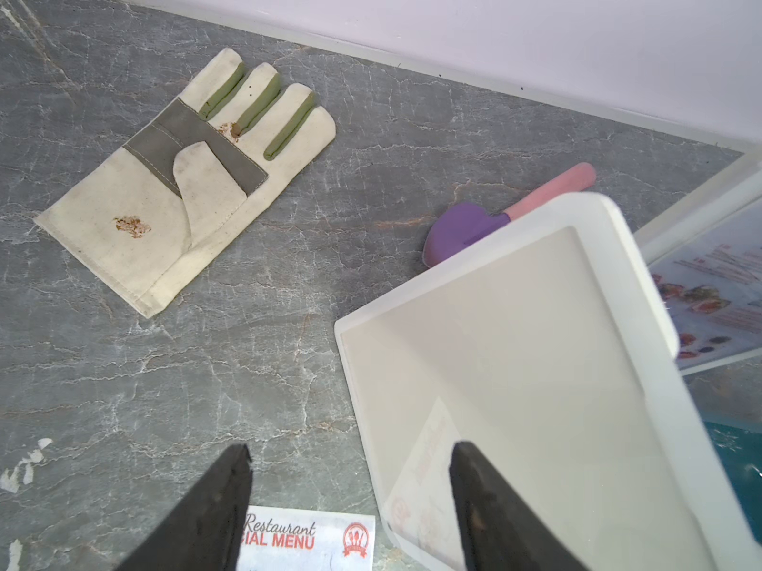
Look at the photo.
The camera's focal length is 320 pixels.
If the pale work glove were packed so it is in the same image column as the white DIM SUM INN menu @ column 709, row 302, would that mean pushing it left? no
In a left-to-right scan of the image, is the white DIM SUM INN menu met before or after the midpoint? after
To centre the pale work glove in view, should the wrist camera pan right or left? left
